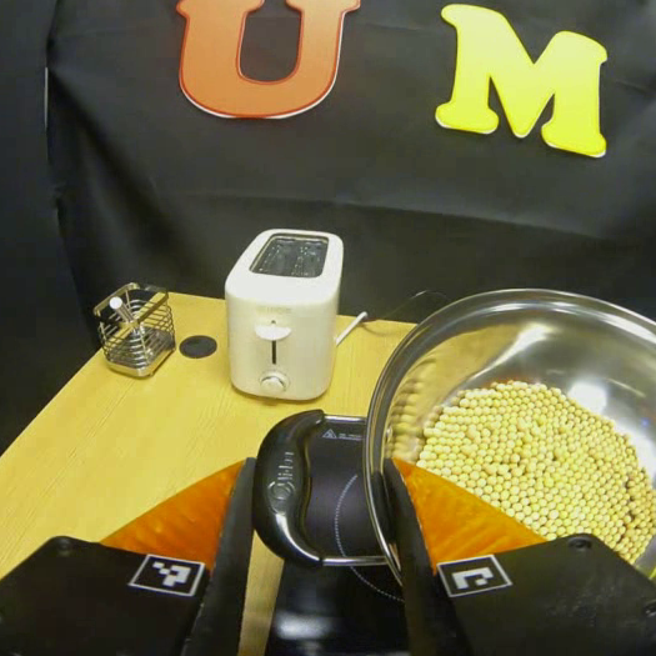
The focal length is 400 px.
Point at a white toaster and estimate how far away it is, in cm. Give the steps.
Pixel: (283, 283)
Endpoints: (227, 308), (335, 318)
Size in pixels = √((335 − 227)² + (318 − 308)²) = 108 px
Actual size ≈ 11.4 cm
Distance = focal length × actual size ÷ size in pixels = 400 × 11.4 ÷ 108 = 42.2 cm
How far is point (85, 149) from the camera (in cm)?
59.5
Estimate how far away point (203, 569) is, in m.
0.065
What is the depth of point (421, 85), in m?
0.587
